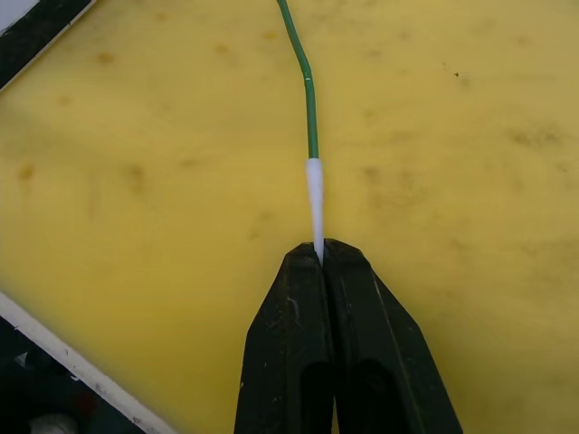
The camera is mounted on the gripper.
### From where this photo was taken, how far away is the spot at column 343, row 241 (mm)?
107 millimeters.

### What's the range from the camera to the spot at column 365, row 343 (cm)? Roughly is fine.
6 centimeters.

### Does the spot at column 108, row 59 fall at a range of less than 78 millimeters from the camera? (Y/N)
N.

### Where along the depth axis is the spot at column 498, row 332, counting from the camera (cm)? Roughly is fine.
10 centimeters.

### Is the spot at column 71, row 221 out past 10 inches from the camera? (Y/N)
N.

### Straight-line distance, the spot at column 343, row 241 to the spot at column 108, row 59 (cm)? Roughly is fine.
12 centimeters.

